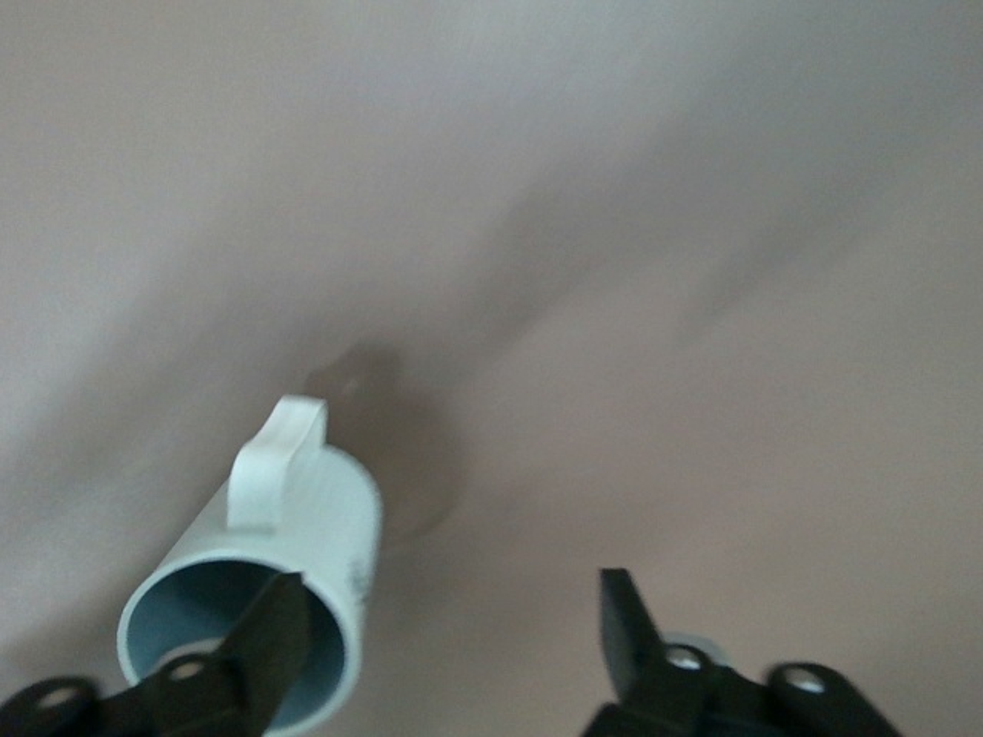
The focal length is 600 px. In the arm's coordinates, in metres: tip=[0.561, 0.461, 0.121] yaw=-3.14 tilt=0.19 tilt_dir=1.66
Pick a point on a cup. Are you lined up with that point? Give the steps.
Cup: pixel (298, 507)
Going straight down, the gripper lands at: (465, 416)
Gap right in the image ≈ -0.055 m
Gap up in the image ≈ 0.001 m
Image right, in the arm's axes = (cos(yaw), sin(yaw)) = (cos(-3.14), sin(-3.14)) = (-1.000, -0.002)
Image up, in the arm's axes = (-sin(yaw), cos(yaw)) = (0.002, -1.000)
Move = gap right × image right + gap up × image up = -0.055 × (-1.000, -0.002) + 0.001 × (0.002, -1.000) = (0.055, -0.001) m
Goal = tip + move = (0.561, 0.461) + (0.055, -0.001) = (0.616, 0.460) m
Distance to move = √(0.055² + (-0.001)²) = 0.055 m
Lined up (within 0.02 m)? 0.055 ≥ 0.02, so no
